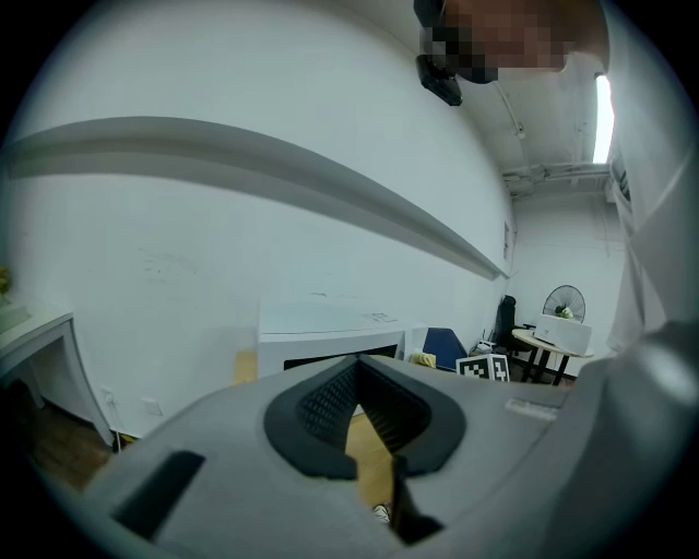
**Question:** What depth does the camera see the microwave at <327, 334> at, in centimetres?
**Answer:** 30 cm.

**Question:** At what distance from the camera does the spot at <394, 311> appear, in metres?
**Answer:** Roughly 0.98 m from the viewpoint.

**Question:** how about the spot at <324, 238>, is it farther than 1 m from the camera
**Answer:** No.

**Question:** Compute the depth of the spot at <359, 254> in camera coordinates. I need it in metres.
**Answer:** About 0.80 m from the camera.

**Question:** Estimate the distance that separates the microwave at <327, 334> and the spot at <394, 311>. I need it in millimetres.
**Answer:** It comes to 749 mm.

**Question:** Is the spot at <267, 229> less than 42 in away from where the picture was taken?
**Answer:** Yes.

